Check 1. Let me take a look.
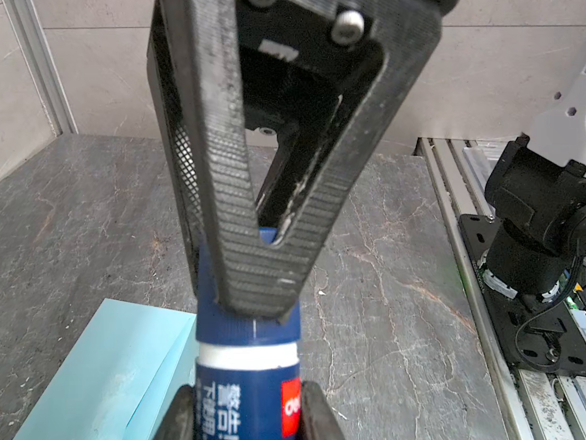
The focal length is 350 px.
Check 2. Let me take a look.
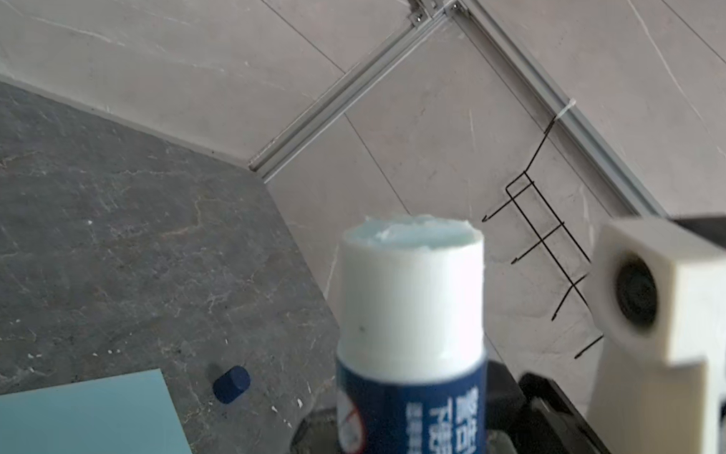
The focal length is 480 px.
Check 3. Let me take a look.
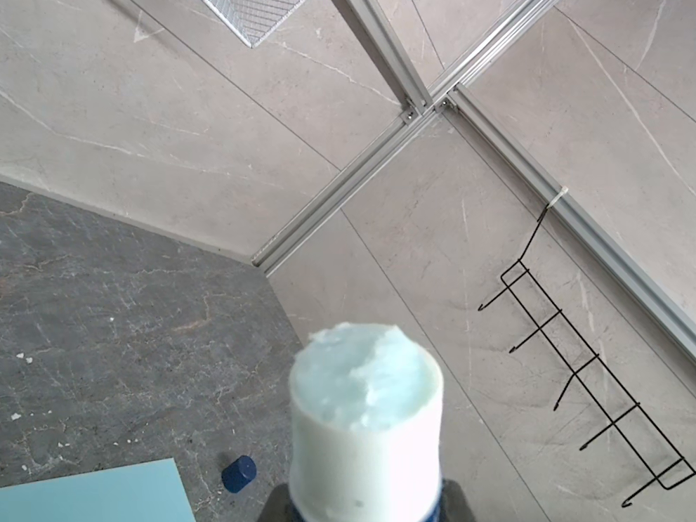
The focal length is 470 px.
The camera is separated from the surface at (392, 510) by 7 cm.
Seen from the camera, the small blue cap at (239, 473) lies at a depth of 48 cm.
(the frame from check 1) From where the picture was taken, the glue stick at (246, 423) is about 7 cm away.
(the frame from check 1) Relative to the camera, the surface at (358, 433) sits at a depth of 30 cm.
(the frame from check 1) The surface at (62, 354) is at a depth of 33 cm.
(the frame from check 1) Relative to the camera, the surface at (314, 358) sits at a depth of 34 cm.
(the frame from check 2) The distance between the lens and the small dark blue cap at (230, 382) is 49 cm.
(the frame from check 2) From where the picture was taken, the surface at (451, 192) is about 79 cm away.
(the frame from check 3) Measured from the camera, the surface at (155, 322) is 56 cm away.
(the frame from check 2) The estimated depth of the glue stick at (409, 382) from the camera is 7 cm.
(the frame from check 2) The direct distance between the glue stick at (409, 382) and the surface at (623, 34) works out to 80 cm.
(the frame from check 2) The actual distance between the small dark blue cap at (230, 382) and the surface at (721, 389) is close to 44 cm.
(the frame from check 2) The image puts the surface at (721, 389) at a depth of 12 cm.
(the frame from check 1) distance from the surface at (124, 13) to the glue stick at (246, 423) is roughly 70 cm
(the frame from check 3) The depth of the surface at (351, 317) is 86 cm.
